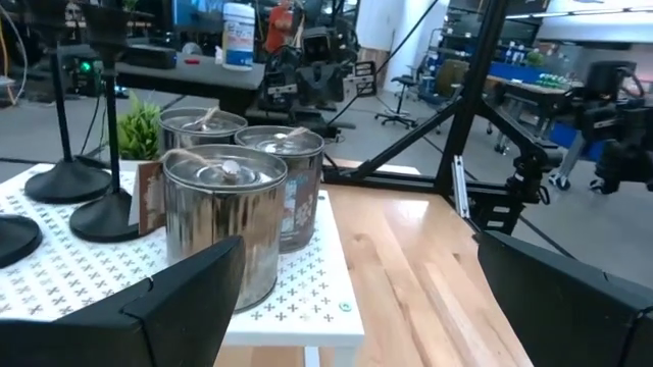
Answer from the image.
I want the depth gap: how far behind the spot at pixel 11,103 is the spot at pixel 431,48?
About 101 cm.
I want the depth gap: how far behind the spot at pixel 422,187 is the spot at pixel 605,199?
About 263 cm.
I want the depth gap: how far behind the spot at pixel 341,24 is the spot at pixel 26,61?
About 330 cm.
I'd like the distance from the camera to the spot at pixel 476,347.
About 40 cm.
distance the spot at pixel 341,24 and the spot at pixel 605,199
About 411 cm.
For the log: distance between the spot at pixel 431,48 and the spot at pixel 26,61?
About 508 cm.
